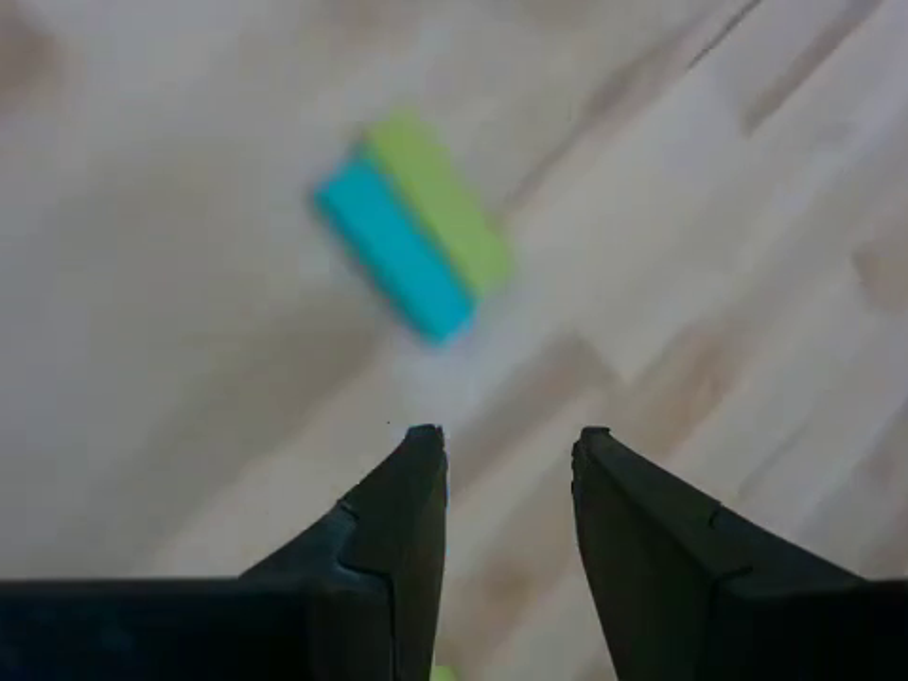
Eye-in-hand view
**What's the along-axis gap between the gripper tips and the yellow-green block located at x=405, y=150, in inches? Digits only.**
5.7

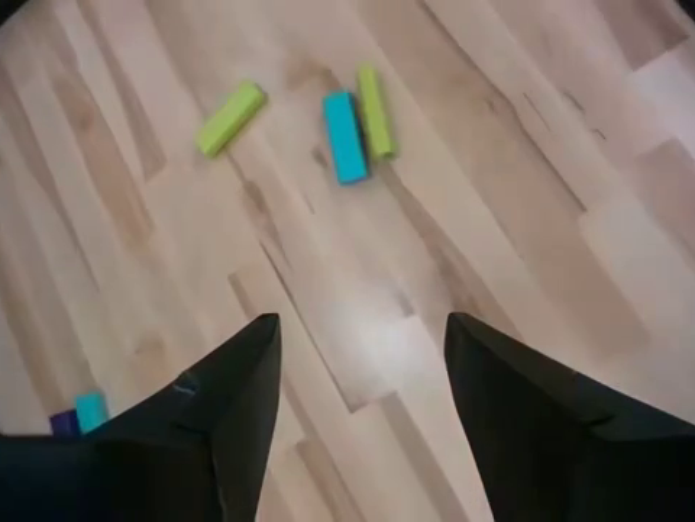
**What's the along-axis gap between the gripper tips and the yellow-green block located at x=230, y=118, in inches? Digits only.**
13.6

